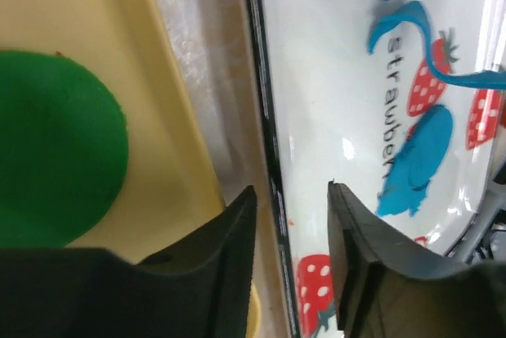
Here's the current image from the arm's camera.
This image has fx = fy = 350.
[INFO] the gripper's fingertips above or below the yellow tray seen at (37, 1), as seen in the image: Below.
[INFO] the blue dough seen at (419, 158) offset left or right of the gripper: Right: 0.09 metres.
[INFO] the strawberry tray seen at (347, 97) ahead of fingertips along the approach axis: 0.05 metres.
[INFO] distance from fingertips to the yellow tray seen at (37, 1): 0.11 metres.
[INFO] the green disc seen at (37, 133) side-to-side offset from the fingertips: Left: 0.07 metres.
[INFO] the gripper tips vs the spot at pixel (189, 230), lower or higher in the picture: Higher.
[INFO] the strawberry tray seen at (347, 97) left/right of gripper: Right.
